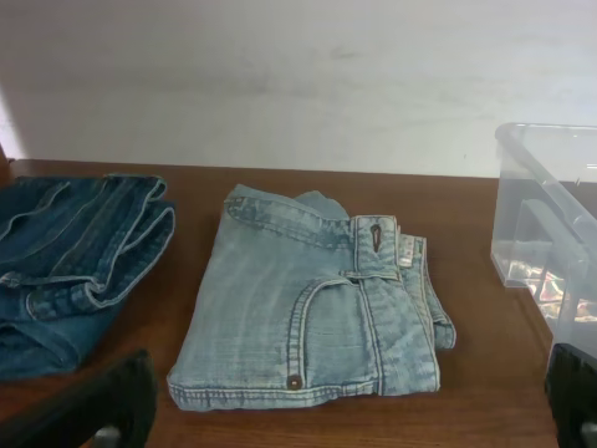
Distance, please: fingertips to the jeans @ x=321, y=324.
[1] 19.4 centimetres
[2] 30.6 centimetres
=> [1]
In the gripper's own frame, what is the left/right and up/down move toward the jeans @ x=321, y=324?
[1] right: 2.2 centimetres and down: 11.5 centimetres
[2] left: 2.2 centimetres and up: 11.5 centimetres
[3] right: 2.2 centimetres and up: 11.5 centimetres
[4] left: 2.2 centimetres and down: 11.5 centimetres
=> [4]
